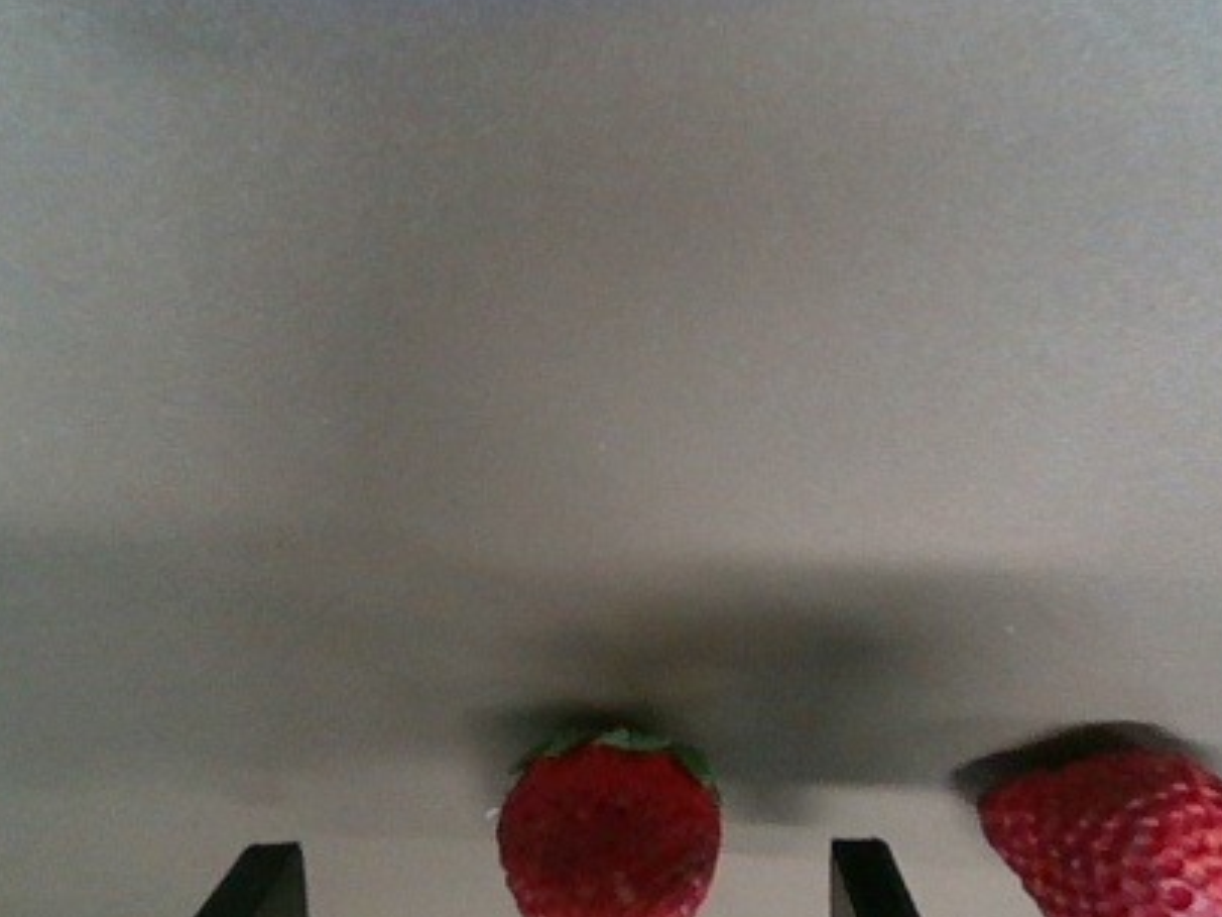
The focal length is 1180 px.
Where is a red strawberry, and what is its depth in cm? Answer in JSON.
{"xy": [609, 824], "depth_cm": 15.5}
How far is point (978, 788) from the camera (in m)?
0.173
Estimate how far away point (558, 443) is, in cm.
14.9
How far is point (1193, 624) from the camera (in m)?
0.155
